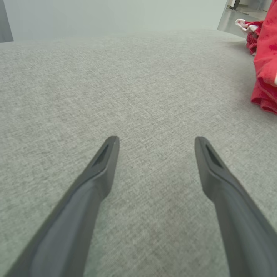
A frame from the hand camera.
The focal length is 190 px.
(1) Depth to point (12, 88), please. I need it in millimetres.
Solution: about 152 mm
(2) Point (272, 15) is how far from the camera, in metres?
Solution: about 0.214 m
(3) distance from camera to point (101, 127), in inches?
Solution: about 5.3 in
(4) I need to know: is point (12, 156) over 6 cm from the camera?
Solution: yes
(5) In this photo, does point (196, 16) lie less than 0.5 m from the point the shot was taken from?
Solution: no
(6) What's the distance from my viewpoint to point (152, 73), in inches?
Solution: about 8.2 in
